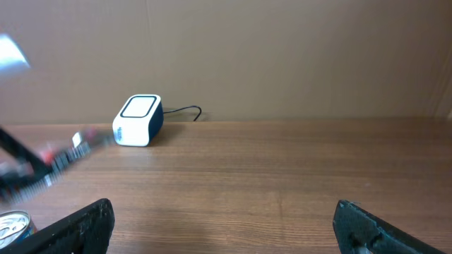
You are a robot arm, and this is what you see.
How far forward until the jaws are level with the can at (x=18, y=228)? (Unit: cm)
13.6 centimeters
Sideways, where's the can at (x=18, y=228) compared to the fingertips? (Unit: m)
left by 0.263 meters
